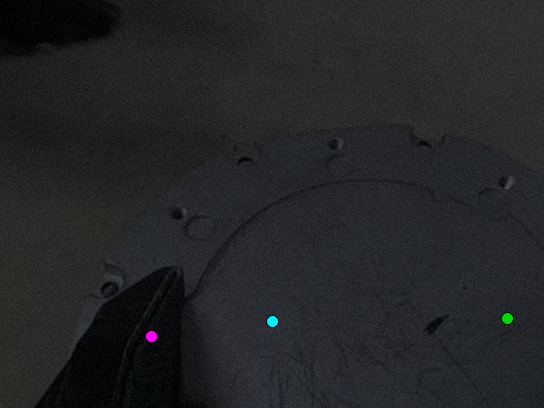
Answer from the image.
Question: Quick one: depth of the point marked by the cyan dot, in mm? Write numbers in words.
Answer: One hundred four millimetres

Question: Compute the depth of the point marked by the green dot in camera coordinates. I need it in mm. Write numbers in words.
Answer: One hundred two millimetres

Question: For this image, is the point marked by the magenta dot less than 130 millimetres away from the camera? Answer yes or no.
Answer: Yes

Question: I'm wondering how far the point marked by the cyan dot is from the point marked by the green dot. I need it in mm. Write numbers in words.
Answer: Thirty-three millimetres

